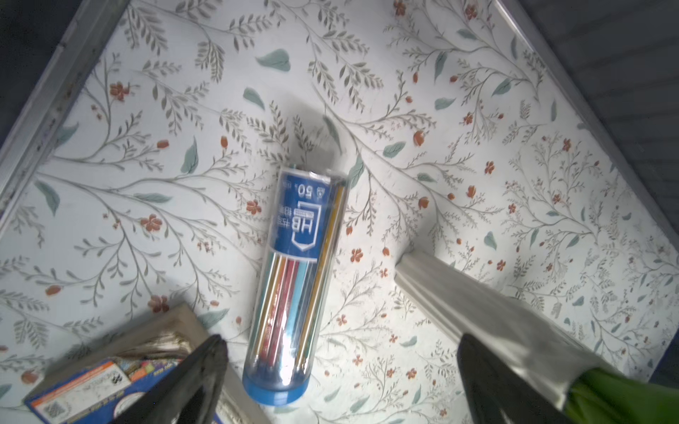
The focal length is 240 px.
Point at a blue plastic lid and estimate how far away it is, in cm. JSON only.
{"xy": [272, 398], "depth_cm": 20.6}
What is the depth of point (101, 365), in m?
0.20
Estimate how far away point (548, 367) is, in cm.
13.8
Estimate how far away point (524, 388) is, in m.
0.07
